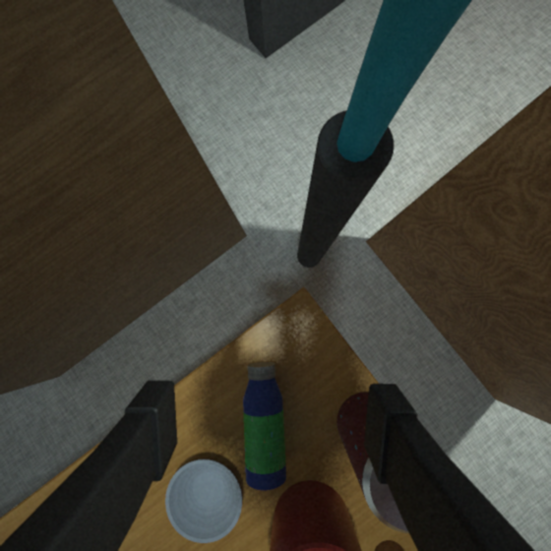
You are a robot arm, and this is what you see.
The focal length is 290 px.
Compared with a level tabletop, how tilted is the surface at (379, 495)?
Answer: 0°
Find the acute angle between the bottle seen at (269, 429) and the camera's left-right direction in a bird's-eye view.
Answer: 87°
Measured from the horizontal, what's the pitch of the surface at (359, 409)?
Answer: 90°
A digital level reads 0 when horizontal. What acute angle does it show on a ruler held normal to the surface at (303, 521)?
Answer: 1°
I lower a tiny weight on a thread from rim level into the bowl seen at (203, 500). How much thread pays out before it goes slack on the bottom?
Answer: 20 mm
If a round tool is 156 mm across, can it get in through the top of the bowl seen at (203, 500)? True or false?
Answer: false
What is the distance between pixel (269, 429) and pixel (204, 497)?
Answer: 122 mm
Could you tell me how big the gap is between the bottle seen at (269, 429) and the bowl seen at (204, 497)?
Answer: 9 mm
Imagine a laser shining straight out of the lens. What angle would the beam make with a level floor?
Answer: 83°
